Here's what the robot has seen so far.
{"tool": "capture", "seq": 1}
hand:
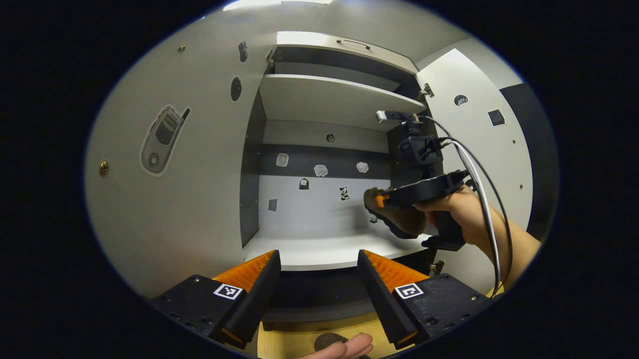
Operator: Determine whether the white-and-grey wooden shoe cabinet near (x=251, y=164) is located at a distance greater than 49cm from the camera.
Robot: no
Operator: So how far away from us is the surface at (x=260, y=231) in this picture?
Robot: 46.9cm
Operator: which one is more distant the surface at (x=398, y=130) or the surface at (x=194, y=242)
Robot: the surface at (x=398, y=130)
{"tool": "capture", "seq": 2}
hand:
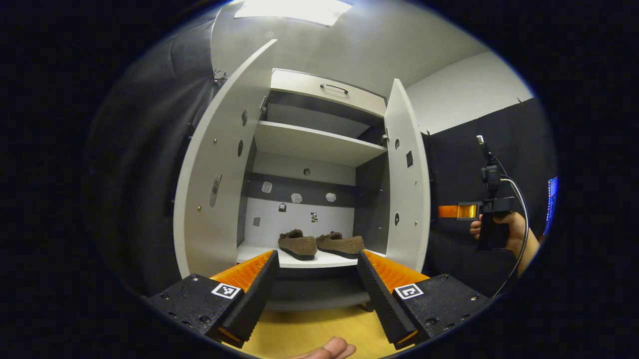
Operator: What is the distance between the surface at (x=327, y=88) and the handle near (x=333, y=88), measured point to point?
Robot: 2.5cm
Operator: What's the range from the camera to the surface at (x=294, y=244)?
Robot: 44.9cm
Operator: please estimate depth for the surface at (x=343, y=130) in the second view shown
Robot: 71.5cm
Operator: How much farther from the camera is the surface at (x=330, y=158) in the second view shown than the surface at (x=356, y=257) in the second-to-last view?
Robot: 40.9cm
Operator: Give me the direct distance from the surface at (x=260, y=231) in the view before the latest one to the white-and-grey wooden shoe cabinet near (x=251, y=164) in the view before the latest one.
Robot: 25.0cm
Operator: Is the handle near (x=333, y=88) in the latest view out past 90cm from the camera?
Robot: no
